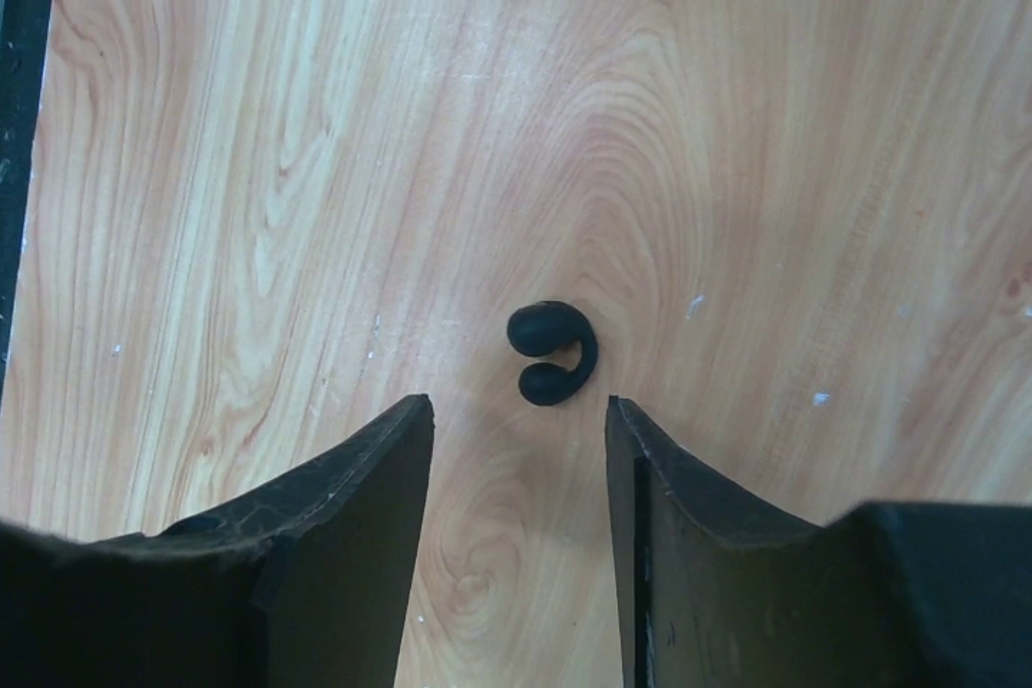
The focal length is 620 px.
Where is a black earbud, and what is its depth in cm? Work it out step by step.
Pixel: (548, 326)
Edges: (543, 301), (565, 399)
Apparent size = sqrt((565 - 543)^2 + (399 - 301)^2) = 100 px
Real size ≈ 2.7 cm
Distance = focal length * real size / apparent size = 620 * 2.7 / 100 = 16.7 cm
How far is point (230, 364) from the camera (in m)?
0.18
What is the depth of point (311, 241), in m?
0.17
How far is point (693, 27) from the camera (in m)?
0.15
